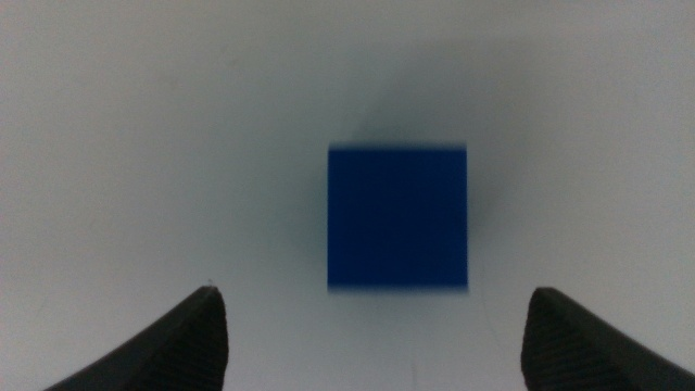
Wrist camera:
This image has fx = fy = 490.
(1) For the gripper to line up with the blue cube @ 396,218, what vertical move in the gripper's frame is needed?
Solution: It's 0.3 centimetres up.
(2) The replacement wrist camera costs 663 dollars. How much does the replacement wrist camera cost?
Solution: The replacement wrist camera costs 663 dollars.
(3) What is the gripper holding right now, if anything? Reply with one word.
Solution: Nothing
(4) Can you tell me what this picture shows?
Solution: A blue cube sits on a plain pale surface, with two dark gripper fingertips at the lower edges of the view.
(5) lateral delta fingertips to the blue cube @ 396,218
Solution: From here, 1.0 centimetres right.
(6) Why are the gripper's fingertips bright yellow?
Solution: They aren't yellow; they're black.
